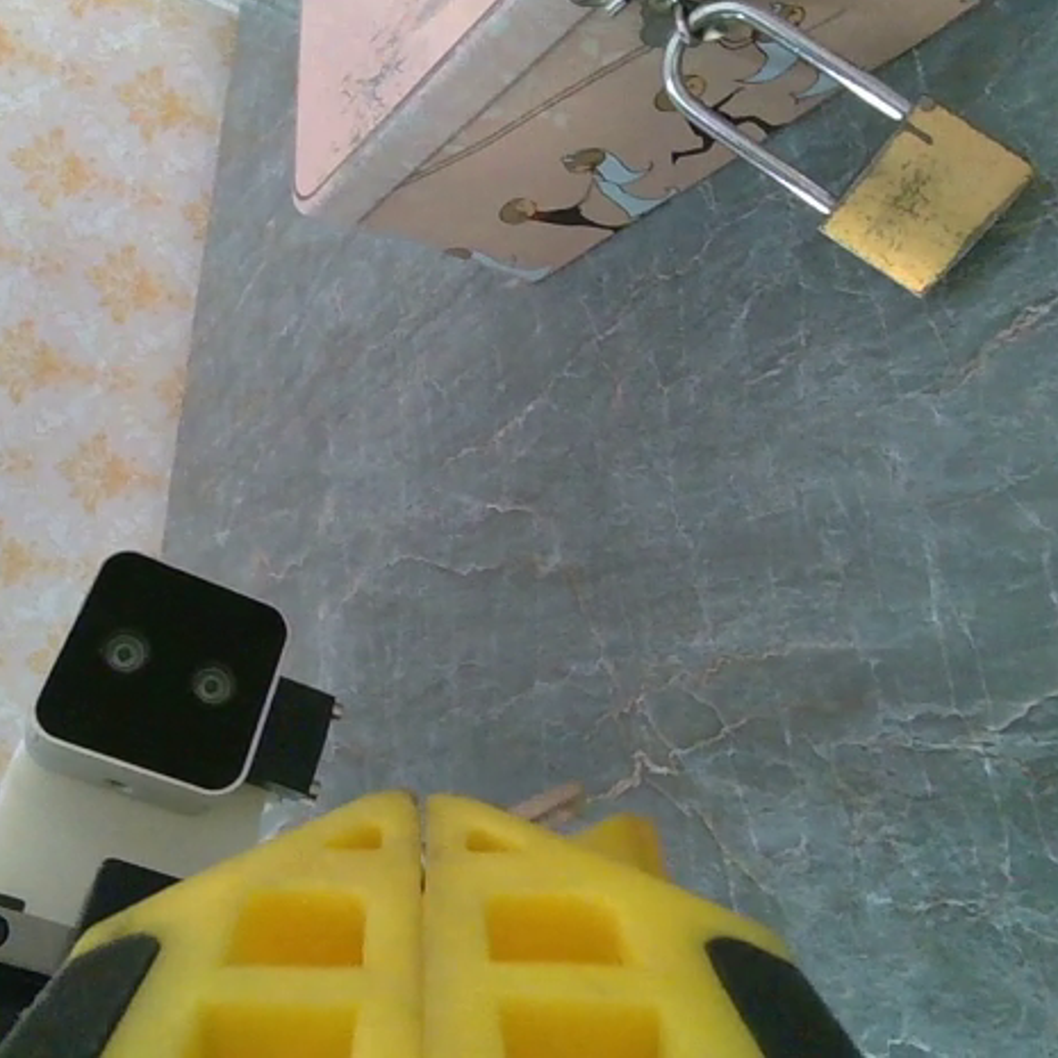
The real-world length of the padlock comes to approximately 7.2cm.
